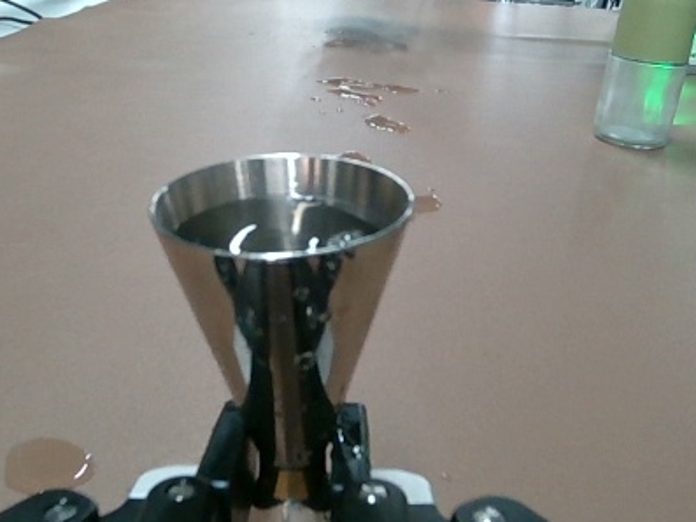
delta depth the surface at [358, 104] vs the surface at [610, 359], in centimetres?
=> 39.2 centimetres
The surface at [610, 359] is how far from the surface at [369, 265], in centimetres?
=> 27.2 centimetres
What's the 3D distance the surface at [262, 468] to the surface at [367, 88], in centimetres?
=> 71.2 centimetres
